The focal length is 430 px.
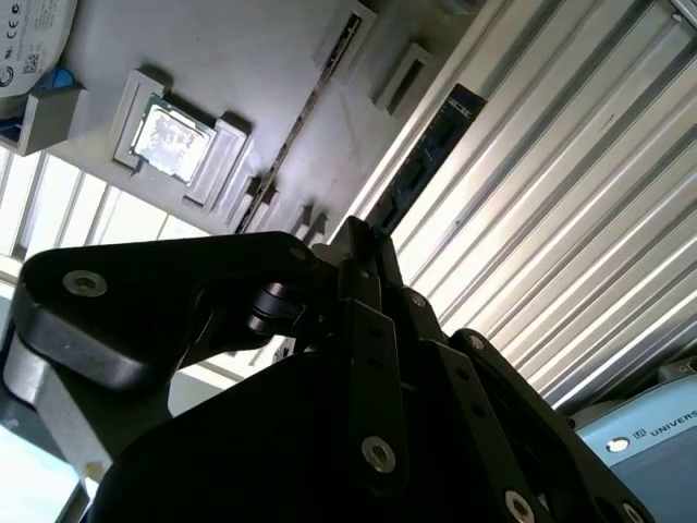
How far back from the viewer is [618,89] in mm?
239

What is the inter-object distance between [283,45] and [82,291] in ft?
0.61

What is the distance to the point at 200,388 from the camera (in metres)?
0.35

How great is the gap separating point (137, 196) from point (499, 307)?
0.25m

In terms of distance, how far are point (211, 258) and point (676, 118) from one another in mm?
281

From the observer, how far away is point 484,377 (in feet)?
0.34

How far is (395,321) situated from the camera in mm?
117

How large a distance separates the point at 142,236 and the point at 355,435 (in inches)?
10.34

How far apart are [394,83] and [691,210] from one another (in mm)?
214

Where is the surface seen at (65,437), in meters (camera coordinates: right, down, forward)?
(-0.044, 0.028, 0.067)

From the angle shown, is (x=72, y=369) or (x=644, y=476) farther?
(x=644, y=476)

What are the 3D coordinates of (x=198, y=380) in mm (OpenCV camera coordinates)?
(-119, 96, 343)

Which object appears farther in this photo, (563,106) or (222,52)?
(563,106)

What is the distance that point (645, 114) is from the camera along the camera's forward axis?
246 mm

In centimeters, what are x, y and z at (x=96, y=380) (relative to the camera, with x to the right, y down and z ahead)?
(-4.0, 1.9, 6.8)

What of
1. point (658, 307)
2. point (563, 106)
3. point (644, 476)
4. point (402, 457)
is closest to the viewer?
point (402, 457)

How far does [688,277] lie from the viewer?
0.30 metres

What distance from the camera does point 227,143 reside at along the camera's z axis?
234 millimetres

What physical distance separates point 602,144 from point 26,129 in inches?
12.17

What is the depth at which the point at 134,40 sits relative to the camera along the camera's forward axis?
21.6 cm

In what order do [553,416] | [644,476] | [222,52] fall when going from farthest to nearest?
[644,476] → [222,52] → [553,416]

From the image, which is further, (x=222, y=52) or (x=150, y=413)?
(x=222, y=52)

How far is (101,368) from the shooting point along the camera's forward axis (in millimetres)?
67
